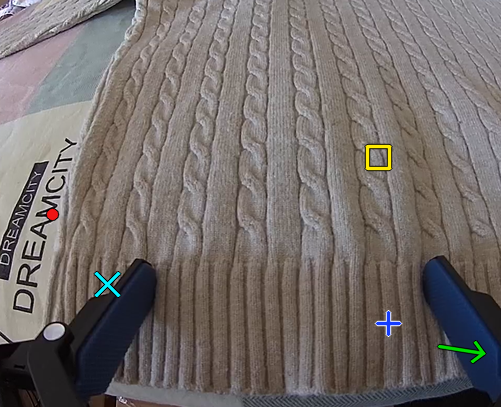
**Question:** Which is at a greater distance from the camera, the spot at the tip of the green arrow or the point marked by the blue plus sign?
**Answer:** The point marked by the blue plus sign lies farther out.

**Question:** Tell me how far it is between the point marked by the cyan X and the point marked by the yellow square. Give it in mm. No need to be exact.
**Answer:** Estimated: 113 millimetres.

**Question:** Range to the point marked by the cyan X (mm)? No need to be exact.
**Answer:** Approximately 102 millimetres.

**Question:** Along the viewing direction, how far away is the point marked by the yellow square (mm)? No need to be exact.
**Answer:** About 120 millimetres.

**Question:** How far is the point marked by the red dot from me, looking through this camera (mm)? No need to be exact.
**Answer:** About 137 millimetres.

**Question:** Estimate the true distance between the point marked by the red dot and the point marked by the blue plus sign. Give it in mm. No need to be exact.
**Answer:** Around 152 millimetres.

